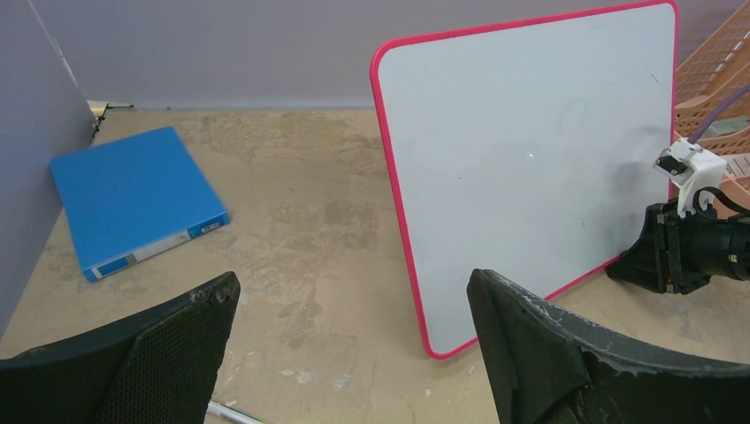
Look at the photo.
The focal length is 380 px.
fingertip distance (the board @ (524, 106)): 29.3 cm.
